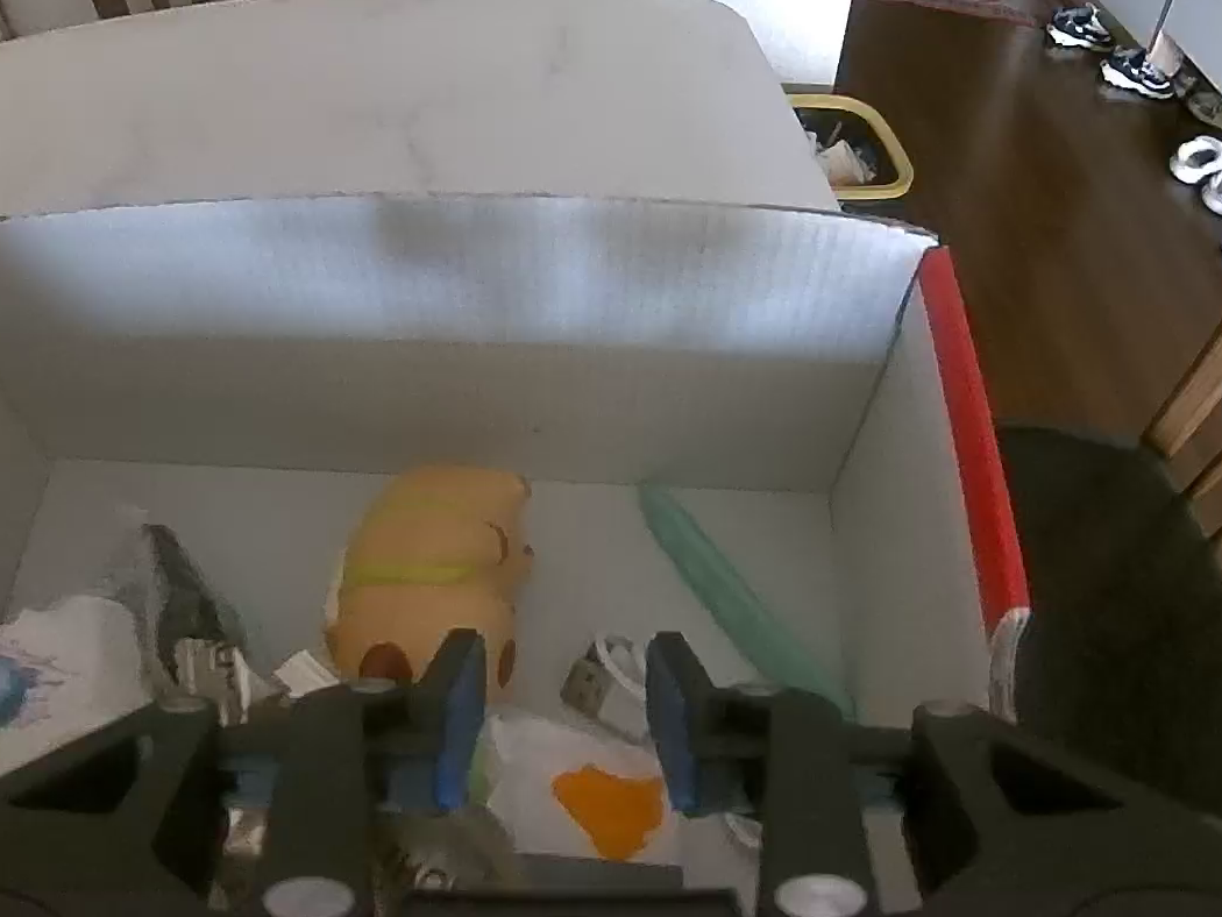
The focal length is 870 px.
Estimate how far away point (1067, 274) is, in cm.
145.0
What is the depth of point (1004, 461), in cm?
67.1
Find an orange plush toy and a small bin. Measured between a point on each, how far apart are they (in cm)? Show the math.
Orange plush toy: pixel (435, 559), depth ≈ 20.5 cm
Small bin: pixel (830, 118), depth ≈ 123.3 cm
Gap across the image ≈ 69.3 cm
Depth gap = 123.3 - 20.5 = 102.8 cm
Straight-line distance = √(gap across the image² + depth gap²) = √(69.3² + 102.8²) = 124.0 cm
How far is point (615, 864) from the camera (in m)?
0.17
